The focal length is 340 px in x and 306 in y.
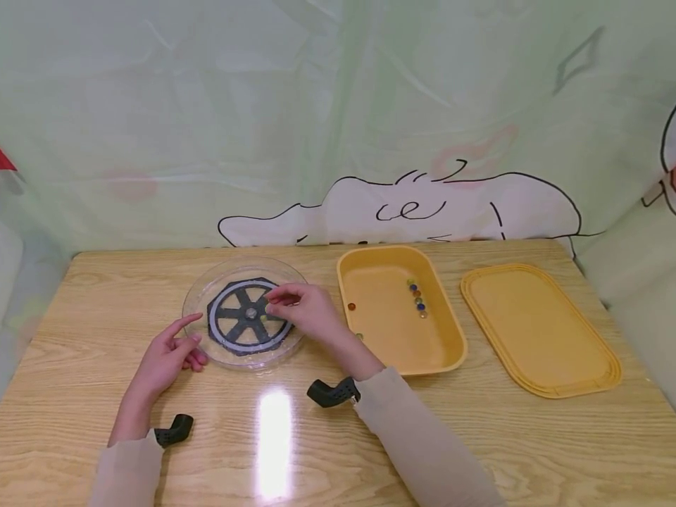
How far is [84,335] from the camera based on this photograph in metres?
0.538

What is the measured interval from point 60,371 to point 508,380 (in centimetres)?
72.0

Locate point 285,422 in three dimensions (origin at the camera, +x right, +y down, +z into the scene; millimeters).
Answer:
(-78, 275, 487)

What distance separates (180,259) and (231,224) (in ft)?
0.472

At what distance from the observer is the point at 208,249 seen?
67.5 cm

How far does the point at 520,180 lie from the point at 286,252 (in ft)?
1.426

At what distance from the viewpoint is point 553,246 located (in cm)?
75.3

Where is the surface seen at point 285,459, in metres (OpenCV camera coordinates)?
(-0.073, 0.315, 0.457)

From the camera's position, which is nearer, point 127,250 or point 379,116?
point 379,116

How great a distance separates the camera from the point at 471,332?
0.603m

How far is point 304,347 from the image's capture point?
1.837 feet

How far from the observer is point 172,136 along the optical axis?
42.6cm

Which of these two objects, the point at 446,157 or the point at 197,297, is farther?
the point at 197,297

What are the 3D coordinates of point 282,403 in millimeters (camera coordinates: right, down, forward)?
(-85, 251, 502)

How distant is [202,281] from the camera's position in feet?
1.943

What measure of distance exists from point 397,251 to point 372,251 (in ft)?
0.144

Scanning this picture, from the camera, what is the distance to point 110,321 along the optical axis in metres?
0.561

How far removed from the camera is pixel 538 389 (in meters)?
0.554

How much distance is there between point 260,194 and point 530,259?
54.2cm

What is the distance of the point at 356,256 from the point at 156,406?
43.6 centimetres
